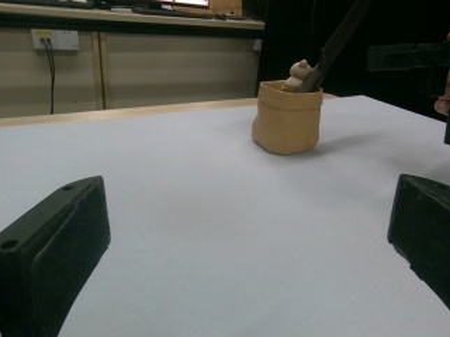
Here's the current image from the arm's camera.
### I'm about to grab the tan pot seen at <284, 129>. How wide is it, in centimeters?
7.4 cm

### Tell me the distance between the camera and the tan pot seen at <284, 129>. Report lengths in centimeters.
35.6 cm

